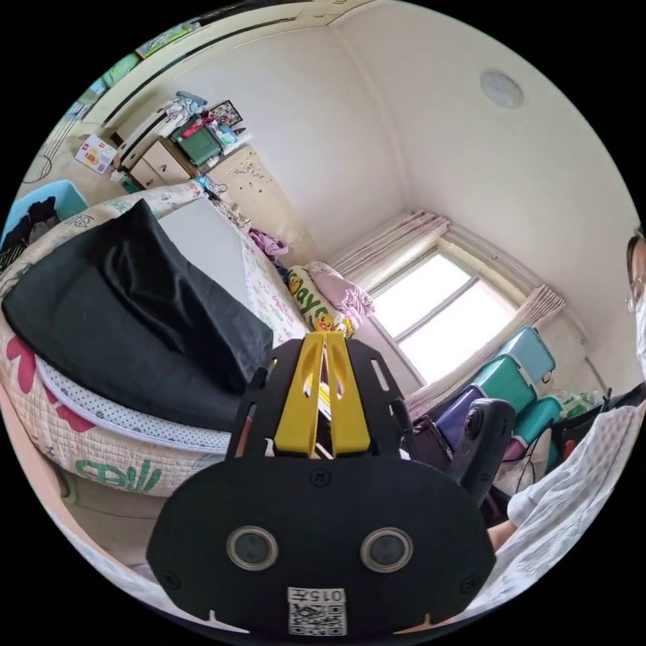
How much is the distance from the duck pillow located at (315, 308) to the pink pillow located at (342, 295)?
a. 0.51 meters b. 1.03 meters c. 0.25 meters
c. 0.25 meters
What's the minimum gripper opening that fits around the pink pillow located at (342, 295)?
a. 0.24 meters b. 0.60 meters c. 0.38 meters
a. 0.24 meters
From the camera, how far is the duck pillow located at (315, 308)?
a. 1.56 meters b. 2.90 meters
a. 1.56 meters
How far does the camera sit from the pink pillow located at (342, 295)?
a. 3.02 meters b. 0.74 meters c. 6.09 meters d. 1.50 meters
d. 1.50 meters
